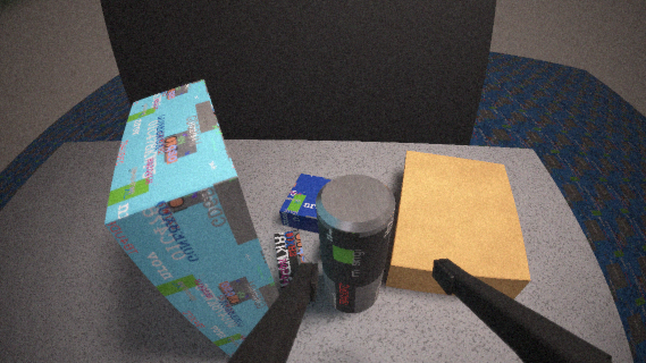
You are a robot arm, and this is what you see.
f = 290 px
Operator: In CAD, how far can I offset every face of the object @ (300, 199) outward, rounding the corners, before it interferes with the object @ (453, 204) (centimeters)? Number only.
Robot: 8
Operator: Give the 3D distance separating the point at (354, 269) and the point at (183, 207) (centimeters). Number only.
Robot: 13
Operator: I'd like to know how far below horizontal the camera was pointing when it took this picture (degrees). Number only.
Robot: 41
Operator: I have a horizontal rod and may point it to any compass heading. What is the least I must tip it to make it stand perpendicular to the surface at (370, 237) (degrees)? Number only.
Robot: 0
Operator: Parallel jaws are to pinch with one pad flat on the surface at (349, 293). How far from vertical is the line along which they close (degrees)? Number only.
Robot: 90
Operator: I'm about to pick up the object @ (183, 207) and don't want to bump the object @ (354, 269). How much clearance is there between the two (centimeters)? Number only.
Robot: 4
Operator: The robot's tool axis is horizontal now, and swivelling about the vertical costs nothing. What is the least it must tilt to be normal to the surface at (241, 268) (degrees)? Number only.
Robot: 0
